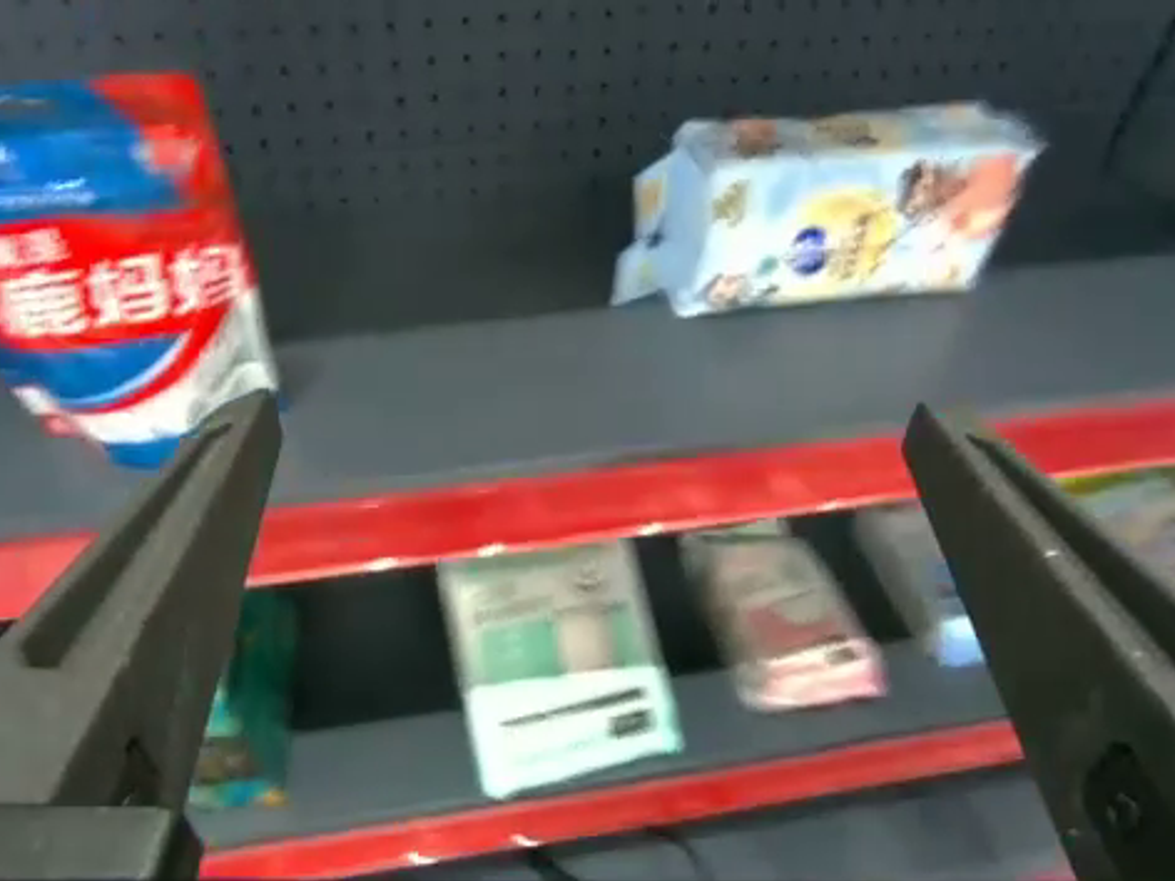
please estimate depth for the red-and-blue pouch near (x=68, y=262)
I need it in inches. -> 14.1
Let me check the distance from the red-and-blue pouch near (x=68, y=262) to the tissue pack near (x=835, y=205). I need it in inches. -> 15.8
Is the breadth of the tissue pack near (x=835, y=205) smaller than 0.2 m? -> Yes
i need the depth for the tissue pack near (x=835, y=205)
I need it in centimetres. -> 47.9
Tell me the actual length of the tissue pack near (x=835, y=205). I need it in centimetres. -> 23.7
